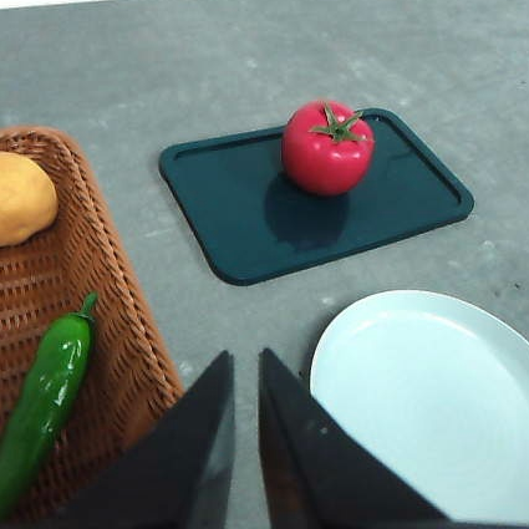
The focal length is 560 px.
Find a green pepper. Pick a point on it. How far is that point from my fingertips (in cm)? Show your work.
Where the fingertips would meet: pixel (251, 366), depth ≈ 12.3 cm
Green pepper: pixel (42, 410), depth ≈ 31.2 cm
Ahead = object depth - fingertip depth = 31.2 - 12.3 = 18.9 cm
Right of the fingertips ≈ -11.3 cm
Down from the fingertips ≈ 6.9 cm
Total distance = √(ahead² + right² + down²) = √(18.9² + (-11.3)² + 6.9²) = 23.1 cm
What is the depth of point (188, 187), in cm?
50.3
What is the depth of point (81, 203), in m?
0.394
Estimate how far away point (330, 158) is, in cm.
48.0
